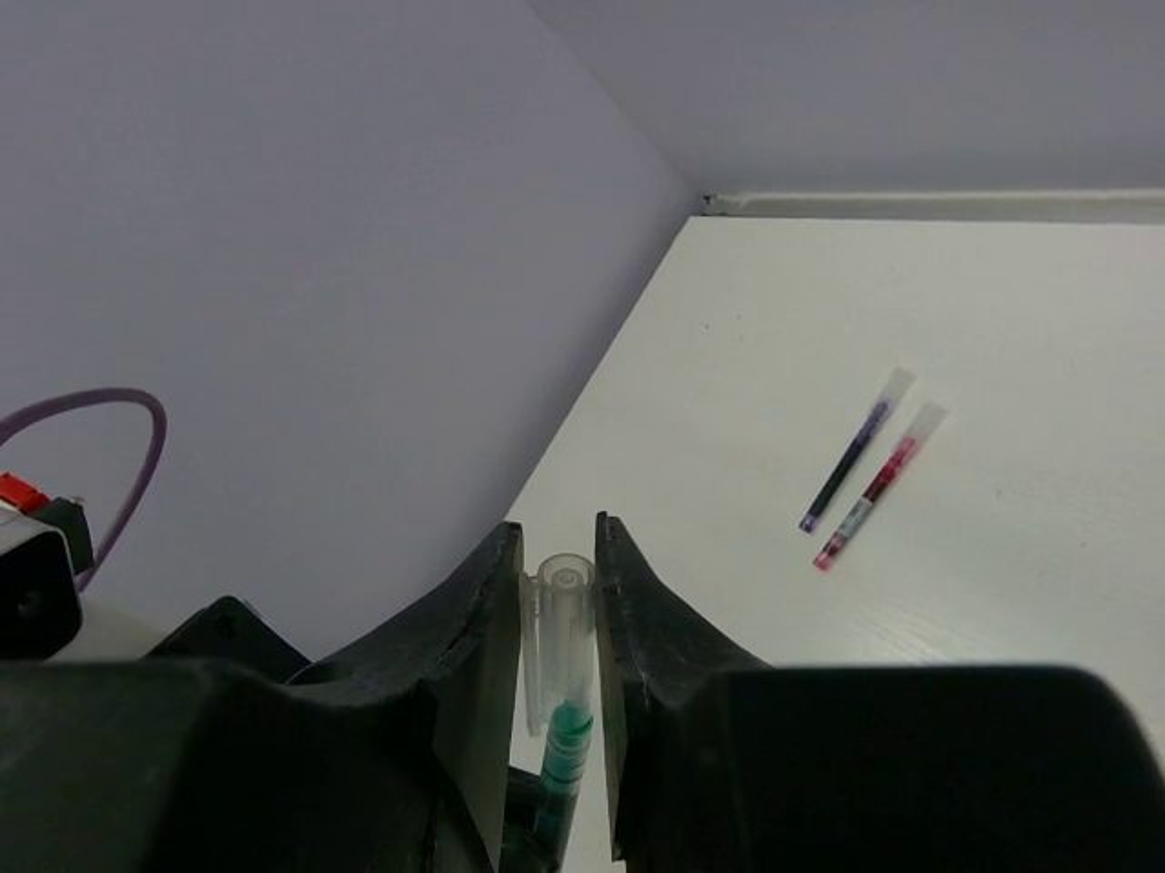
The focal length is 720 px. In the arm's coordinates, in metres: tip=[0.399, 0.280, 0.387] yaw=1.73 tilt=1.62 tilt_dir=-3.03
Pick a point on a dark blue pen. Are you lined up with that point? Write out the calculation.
Dark blue pen: pixel (900, 382)
Spot straight below the gripper: (1057, 862)
Error right in the picture ≈ 0.030 m (measured parallel to the ground, though from here the point appears left of the landing spot)
Error up in the picture ≈ 0.305 m
Picture right, in the arm's axes = (cos(yaw), sin(yaw)) = (cos(1.73), sin(1.73)) = (-0.159, 0.987)
Picture up, in the arm's axes = (-sin(yaw), cos(yaw)) = (-0.987, -0.159)
Move = error right × picture right + error up × picture up = 0.030 × (-0.159, 0.987) + 0.305 × (-0.987, -0.159) = (-0.306, -0.019) m
Target = tip + move = (0.399, 0.280) + (-0.306, -0.019) = (0.093, 0.261) m
Length of the move = √((-0.306)² + (-0.019)²) = 0.307 m
Lined up (within 0.02 m)? 0.307 ≥ 0.02, so no
